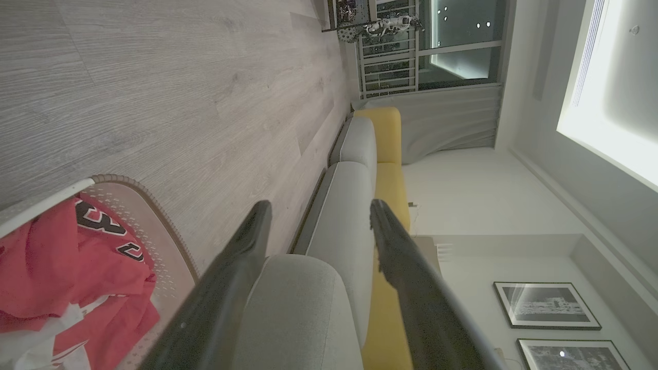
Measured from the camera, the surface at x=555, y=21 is 279 centimeters away.
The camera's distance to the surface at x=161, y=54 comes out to 56 centimeters.
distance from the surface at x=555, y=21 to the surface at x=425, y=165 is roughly 227 centimeters
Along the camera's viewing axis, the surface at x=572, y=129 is 259 centimeters out.
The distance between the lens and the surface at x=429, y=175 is 339 centimeters.
